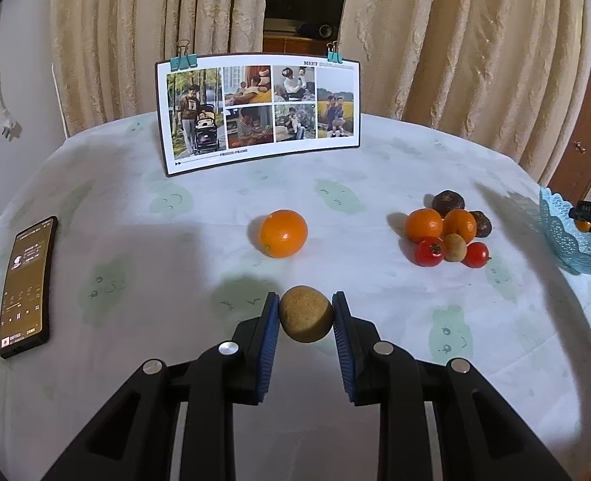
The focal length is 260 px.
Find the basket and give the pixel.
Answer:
[562, 230]

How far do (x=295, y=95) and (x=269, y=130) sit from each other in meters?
0.06

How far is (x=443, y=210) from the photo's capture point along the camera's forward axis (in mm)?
268

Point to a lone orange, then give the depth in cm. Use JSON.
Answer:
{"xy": [284, 232], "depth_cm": 19.2}

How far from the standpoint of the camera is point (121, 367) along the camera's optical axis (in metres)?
0.12

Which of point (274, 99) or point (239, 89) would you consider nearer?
point (239, 89)

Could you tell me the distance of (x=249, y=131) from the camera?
30.1 cm

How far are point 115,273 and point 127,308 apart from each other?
3.9 centimetres

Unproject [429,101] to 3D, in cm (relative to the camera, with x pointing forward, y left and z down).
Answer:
(60.1, -39.6, -41.1)

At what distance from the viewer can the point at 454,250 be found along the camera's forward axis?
8.38 inches

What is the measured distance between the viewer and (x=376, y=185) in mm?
306

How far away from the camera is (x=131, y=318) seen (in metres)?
0.15

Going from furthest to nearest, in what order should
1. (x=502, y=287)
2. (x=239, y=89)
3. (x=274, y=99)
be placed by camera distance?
(x=274, y=99)
(x=239, y=89)
(x=502, y=287)

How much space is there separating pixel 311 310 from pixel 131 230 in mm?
199

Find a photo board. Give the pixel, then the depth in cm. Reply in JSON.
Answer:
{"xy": [263, 110], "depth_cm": 29.6}

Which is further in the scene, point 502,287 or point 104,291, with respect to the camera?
point 502,287

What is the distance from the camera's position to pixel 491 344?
0.16 m

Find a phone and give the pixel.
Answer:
(28, 286)

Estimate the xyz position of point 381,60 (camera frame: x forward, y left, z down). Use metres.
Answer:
(0.532, -0.227, -0.483)

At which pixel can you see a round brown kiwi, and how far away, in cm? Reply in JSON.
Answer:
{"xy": [305, 313], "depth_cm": 10.6}

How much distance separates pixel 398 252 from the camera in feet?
0.74

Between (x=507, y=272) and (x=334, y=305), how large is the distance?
0.25 metres
